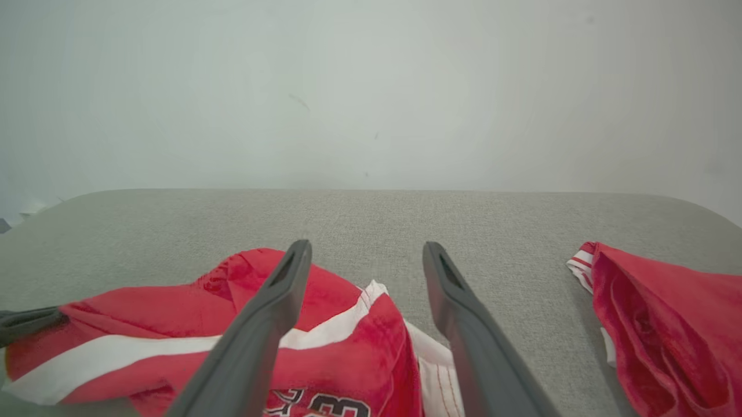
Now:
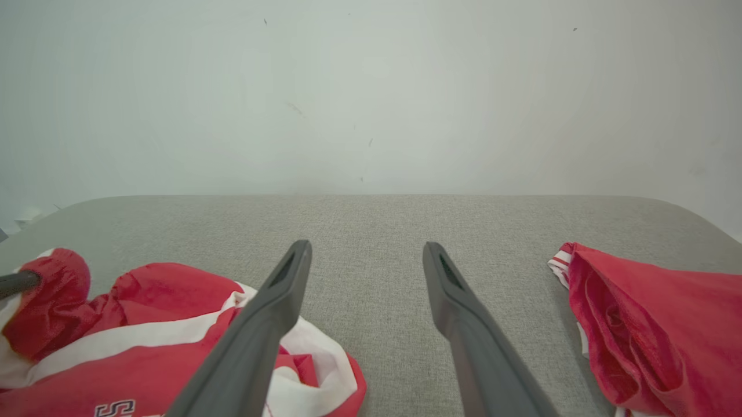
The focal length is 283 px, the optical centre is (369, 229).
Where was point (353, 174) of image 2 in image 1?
[358, 170]
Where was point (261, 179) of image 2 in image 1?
[265, 174]
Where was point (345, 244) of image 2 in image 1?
[351, 241]
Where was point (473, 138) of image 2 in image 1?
[483, 133]
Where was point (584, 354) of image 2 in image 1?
[610, 363]
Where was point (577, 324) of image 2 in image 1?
[601, 330]
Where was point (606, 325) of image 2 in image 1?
[635, 331]
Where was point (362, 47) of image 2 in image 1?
[369, 37]
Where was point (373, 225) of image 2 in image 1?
[380, 221]
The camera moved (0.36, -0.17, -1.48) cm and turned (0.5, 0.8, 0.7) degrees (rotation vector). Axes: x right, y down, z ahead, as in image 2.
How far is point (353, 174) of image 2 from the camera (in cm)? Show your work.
Match in image 1: (358, 170)
Lens distortion: small
With the camera's turn undone = (358, 170) rotated by (-0.5, -0.8, -0.7) degrees = (353, 173)
Shift in y = 173 − 174 = -1 px, too small to triangulate
Estimated depth ≈ 68.9 cm
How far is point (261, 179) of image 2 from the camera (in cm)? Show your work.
Match in image 1: (265, 174)
Lens distortion: small
With the camera's turn undone = (265, 174) rotated by (-0.5, -0.8, -0.7) degrees = (260, 178)
Shift in x = 260 − 261 = -1 px, too small to triangulate
Estimated depth ≈ 72.9 cm
